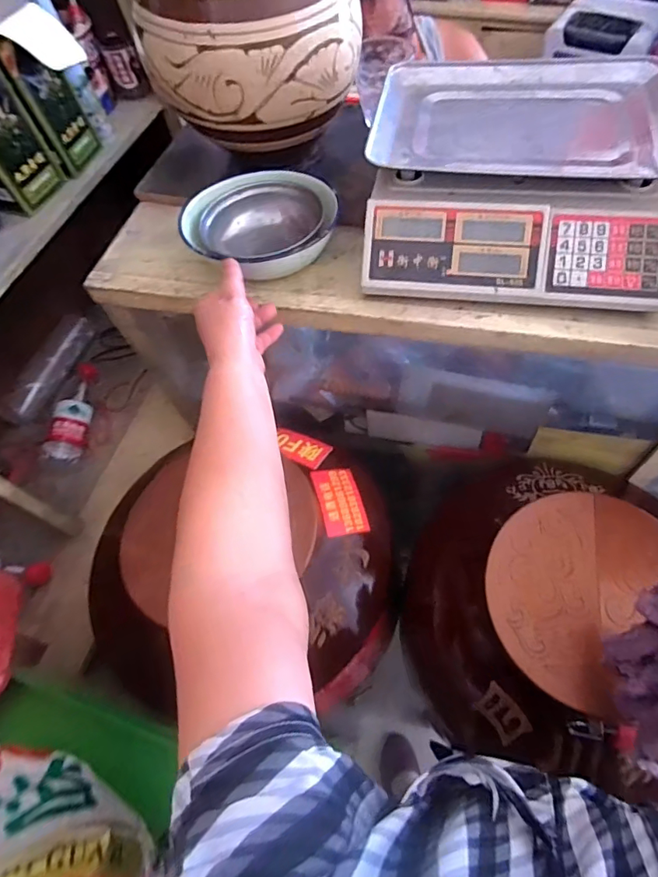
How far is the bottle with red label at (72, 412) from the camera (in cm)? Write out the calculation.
Edge pixels: (89, 363), (59, 462)
Physical size: about 19.9 cm
Size in the image = sqrt((89 - 59)^2 + (462 - 363)^2) = 103 px
Focal length: about 470 px
Depth = focal length * physical size / size in the image = 470 * 19.9 / 103 = 90.8 cm
